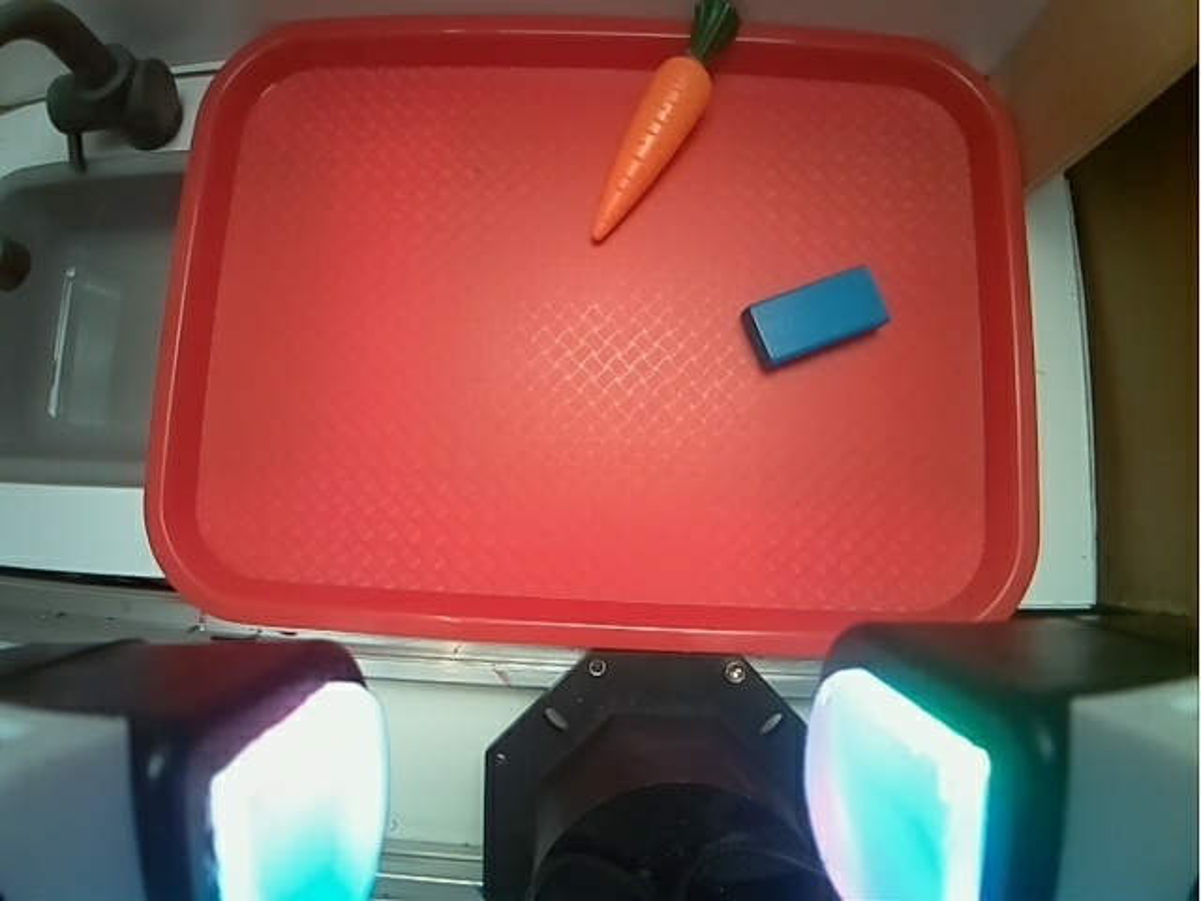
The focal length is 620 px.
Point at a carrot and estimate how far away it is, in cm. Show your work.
Pixel: (652, 147)
Opposite edges: (638, 108), (687, 135)
Size in the image = √((687 - 638)² + (135 - 108)²) = 56 px
True size ≈ 2.9 cm
Distance = focal length × true size / size in the image = 620 × 2.9 / 56 = 32.1 cm
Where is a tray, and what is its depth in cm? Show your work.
Pixel: (470, 376)
Opposite edges: (165, 316), (1030, 346)
Size in the image = √((1030 - 165)² + (346 - 316)²) = 866 px
True size ≈ 44.1 cm
Distance = focal length × true size / size in the image = 620 × 44.1 / 866 = 31.6 cm
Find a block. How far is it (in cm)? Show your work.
Pixel: (815, 314)
Opposite edges: (752, 341), (880, 292)
Size in the image = √((880 - 752)² + (341 - 292)²) = 137 px
True size ≈ 7.0 cm
Distance = focal length × true size / size in the image = 620 × 7.0 / 137 = 31.7 cm
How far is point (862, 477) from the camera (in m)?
0.31
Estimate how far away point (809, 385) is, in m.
0.31
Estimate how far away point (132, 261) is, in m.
0.34
